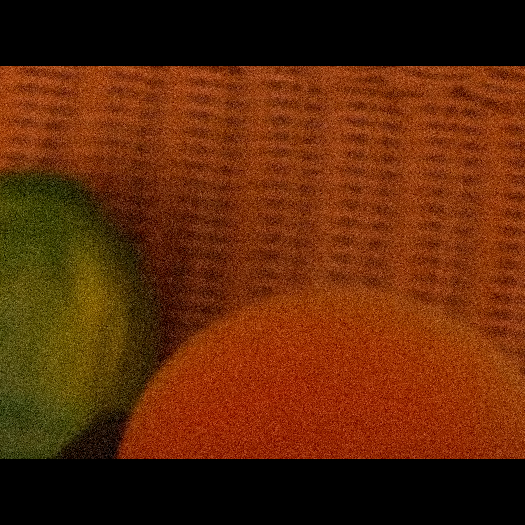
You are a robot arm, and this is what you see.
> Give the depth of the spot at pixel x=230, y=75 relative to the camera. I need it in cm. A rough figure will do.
26
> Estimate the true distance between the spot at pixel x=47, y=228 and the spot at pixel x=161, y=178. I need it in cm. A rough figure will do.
6
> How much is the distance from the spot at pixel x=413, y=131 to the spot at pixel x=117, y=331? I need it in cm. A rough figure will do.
12
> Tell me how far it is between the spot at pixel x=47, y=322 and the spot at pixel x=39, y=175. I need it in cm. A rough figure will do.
4
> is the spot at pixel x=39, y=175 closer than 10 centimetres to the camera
no
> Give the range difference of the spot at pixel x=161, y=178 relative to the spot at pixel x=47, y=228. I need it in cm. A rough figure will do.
6
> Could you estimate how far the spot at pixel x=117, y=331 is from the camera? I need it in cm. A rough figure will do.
20
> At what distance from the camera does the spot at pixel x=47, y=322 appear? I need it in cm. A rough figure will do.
19
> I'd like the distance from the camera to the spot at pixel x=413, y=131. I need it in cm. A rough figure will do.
26
